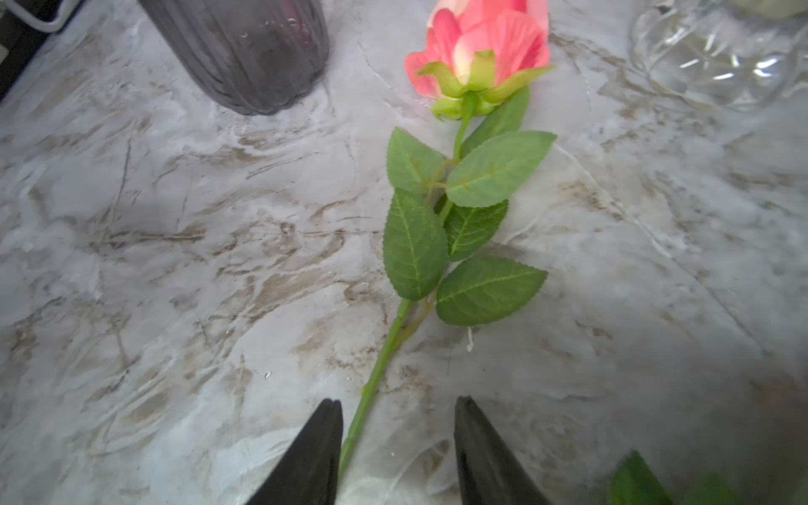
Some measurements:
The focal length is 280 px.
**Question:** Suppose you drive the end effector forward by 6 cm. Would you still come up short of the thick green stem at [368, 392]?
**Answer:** no

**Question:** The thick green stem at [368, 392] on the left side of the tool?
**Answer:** yes

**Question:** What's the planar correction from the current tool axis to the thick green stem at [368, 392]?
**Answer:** 1.5 cm to the left, then 3.4 cm down

